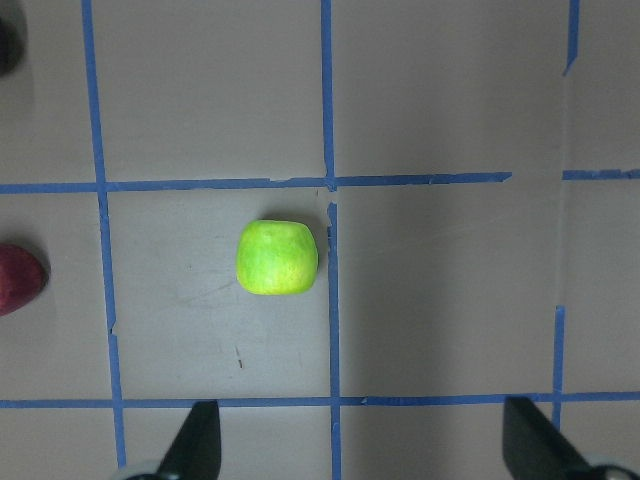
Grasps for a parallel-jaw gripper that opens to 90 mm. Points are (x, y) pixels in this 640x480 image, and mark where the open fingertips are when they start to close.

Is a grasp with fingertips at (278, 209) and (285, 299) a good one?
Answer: Yes

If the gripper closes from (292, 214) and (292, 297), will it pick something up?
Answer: Yes

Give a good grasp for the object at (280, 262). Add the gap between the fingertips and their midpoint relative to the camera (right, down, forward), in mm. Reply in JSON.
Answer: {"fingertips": [[232, 255], [324, 255]], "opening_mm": 90, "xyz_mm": [-43, 13, 449]}

